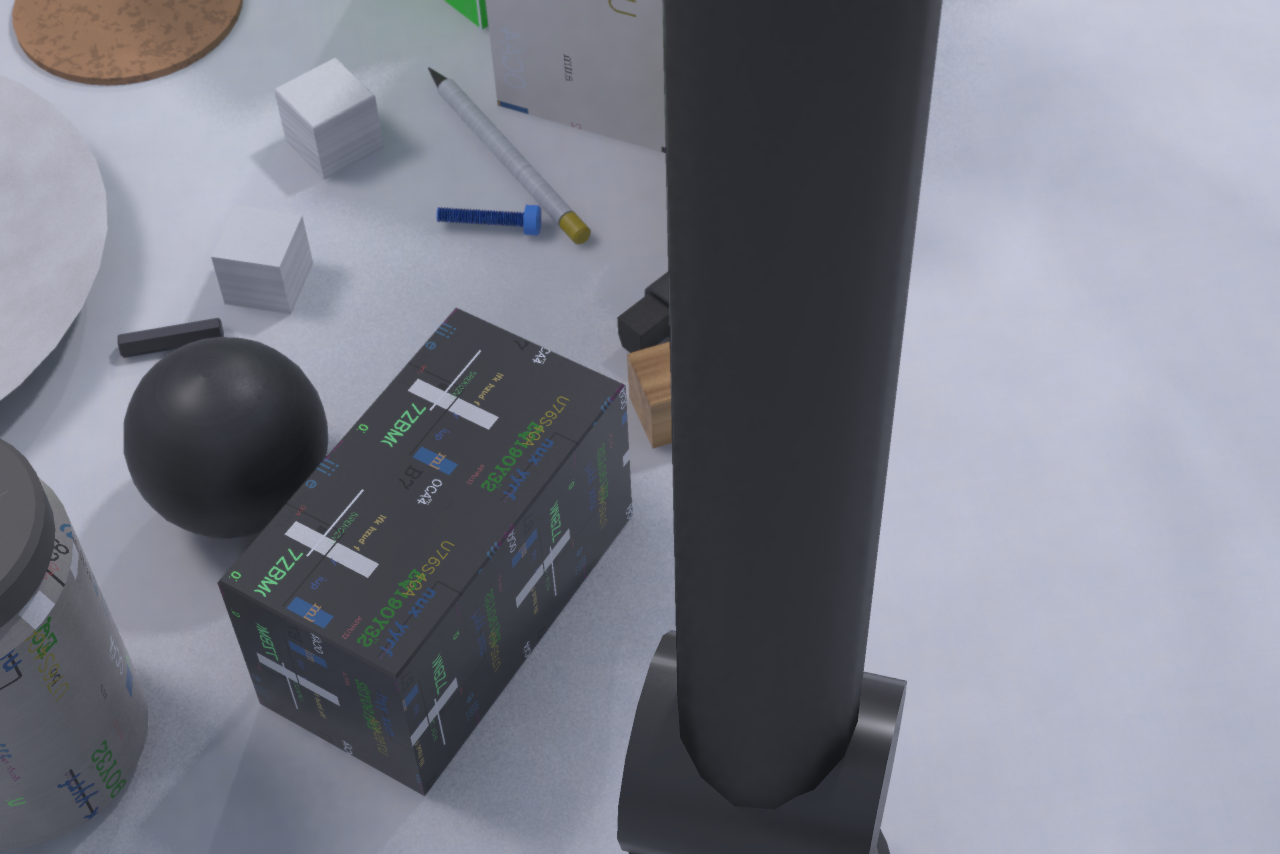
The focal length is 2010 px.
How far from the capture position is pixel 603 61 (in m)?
0.764

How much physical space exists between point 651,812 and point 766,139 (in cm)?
22.9

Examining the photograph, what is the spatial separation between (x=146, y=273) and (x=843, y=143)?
0.493m

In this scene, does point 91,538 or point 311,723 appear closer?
point 311,723

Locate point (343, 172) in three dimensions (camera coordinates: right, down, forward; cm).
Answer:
(-11.6, -10.0, 78.9)

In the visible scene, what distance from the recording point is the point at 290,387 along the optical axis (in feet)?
2.136

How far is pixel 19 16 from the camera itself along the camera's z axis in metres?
0.845

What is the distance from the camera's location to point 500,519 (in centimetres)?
59.7

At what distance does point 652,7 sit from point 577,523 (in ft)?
0.678

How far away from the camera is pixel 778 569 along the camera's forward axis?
0.408 m

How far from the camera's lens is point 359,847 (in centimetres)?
61.2

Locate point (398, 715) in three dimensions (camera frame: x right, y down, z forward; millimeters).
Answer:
(-70, 84, 584)

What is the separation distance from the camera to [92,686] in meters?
0.582

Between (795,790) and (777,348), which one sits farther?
(795,790)

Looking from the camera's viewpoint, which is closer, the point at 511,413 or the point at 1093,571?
the point at 511,413

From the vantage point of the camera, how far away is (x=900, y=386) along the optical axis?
2.346 feet

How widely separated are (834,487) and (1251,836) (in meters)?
0.284
